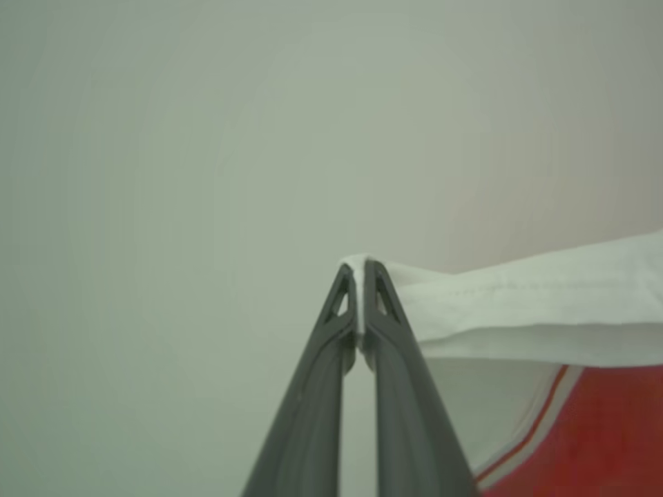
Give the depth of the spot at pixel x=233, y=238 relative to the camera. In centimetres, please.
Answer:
29.8
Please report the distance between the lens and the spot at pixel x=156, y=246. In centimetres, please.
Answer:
30.1
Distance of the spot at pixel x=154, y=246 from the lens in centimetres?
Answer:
30.1
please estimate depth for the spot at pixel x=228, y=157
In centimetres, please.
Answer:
29.8
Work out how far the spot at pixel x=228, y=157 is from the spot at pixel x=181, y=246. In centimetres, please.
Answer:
8.8
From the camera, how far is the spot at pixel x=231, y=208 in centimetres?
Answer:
29.9
